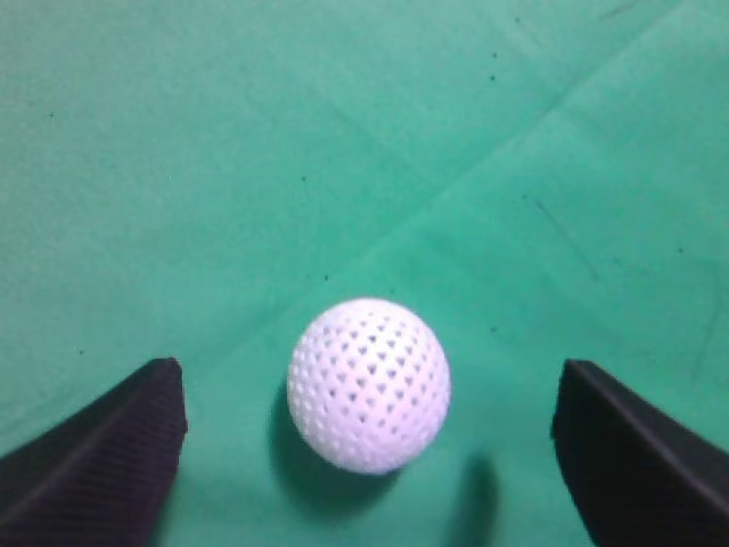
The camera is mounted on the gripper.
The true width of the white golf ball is 1.5 inches.
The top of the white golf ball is 1.6 inches above the table.
